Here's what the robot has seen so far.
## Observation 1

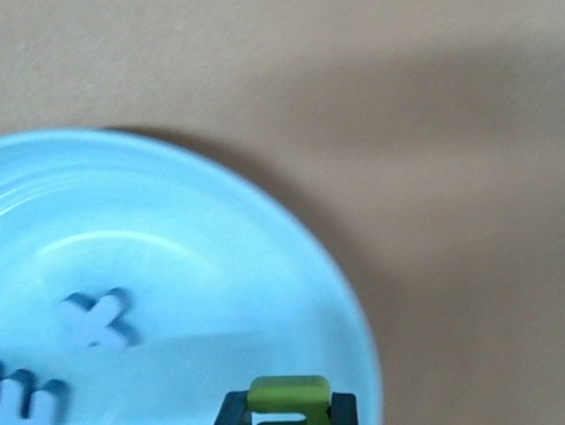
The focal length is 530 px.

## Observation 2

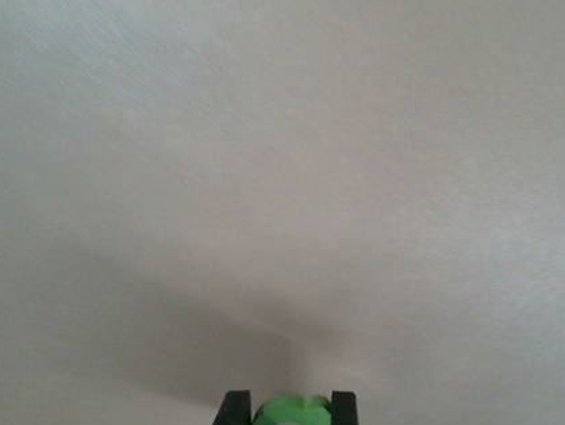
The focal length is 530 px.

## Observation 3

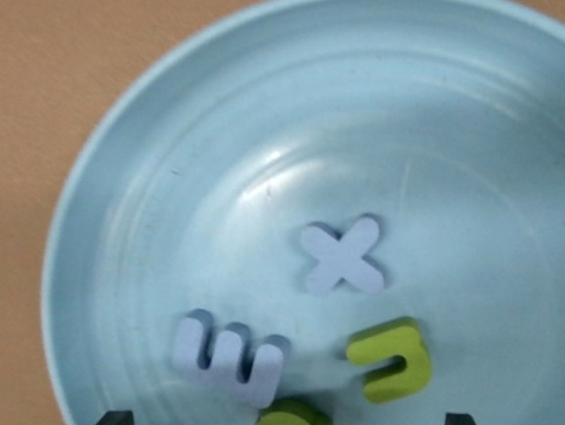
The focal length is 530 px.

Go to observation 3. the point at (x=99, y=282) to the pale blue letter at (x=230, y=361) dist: 4.9cm
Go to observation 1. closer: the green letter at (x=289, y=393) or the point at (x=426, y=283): the green letter at (x=289, y=393)
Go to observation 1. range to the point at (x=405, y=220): 19.3cm
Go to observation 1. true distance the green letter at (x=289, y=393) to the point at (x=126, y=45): 12.9cm
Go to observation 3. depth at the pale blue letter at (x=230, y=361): 17.1cm
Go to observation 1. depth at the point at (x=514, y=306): 19.7cm
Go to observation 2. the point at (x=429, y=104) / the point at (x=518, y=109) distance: 3.0cm
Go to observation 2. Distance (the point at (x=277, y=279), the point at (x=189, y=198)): 4.0cm
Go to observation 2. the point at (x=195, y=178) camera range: 17.7cm
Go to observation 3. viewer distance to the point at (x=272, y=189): 16.8cm
